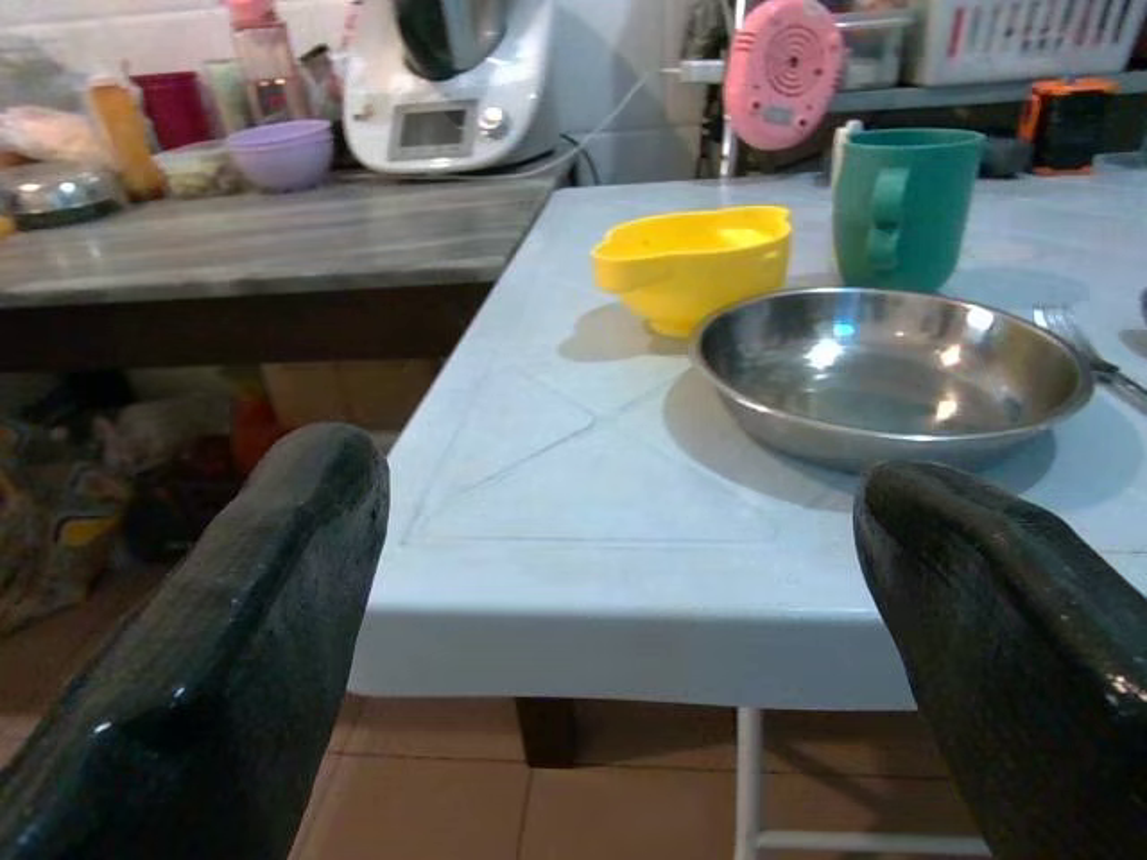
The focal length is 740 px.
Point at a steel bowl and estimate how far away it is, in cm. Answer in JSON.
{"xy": [886, 373], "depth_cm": 35.1}
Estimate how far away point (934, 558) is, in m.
0.082
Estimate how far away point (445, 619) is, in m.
0.235
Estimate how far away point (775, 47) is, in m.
0.761
